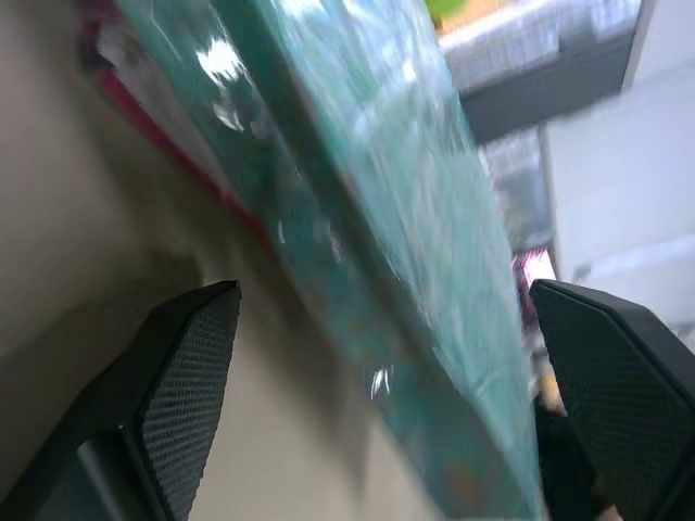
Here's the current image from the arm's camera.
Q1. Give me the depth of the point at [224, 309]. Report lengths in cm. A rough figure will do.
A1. 9 cm, roughly.

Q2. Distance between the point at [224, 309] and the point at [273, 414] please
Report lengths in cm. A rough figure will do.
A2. Best guess: 4 cm.

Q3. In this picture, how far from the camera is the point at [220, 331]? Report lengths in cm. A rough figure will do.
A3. Estimated at 9 cm.

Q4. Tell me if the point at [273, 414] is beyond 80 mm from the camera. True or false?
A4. True

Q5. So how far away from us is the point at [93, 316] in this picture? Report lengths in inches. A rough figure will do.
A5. 3 in from the camera.

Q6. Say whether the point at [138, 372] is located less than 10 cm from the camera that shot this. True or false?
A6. True

